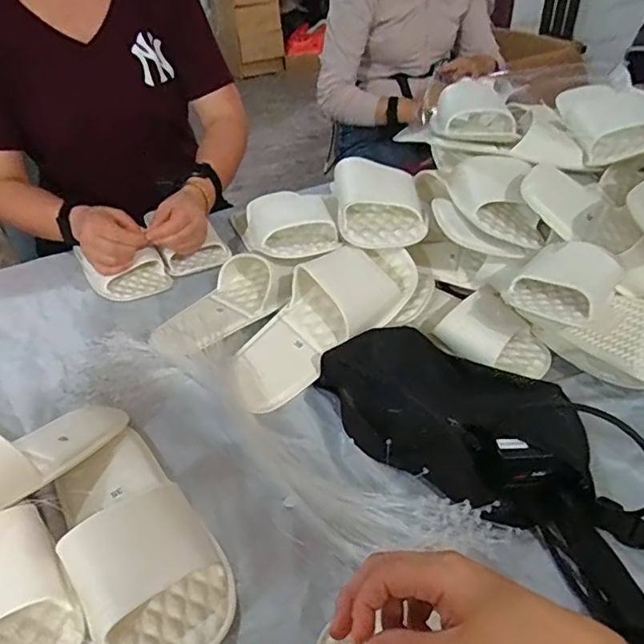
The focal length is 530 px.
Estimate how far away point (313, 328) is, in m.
0.567
